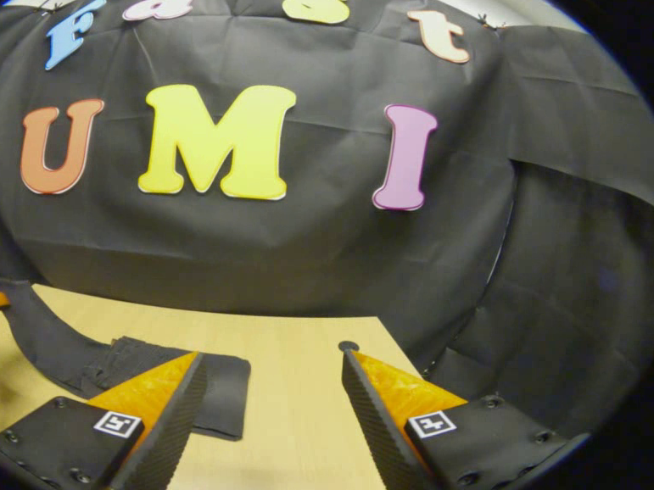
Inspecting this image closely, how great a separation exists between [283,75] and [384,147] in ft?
1.024

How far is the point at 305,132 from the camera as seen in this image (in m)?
0.572

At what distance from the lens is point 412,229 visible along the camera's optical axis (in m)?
0.703

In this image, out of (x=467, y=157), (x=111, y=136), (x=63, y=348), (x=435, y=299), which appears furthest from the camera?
(x=435, y=299)

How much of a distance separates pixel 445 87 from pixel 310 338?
0.854 meters

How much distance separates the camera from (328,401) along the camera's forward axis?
0.455 meters

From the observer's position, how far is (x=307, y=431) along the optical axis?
0.369m

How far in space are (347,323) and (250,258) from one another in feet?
1.157

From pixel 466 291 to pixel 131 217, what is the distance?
1022mm

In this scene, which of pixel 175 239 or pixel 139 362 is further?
pixel 175 239

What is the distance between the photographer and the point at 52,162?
42.9cm

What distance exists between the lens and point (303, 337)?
657 millimetres

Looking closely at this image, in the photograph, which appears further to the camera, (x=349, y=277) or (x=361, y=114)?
(x=349, y=277)

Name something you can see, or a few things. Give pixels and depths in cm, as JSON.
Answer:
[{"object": "dark jeans", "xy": [138, 362], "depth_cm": 37.9}, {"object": "black cloth wall", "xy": [257, 248], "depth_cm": 63.3}]

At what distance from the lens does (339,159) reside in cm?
60.3

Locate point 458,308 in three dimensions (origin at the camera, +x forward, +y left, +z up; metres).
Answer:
(0.839, -0.462, -0.239)

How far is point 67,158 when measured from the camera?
444mm

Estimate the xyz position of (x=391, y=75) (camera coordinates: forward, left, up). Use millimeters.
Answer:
(562, -192, 487)
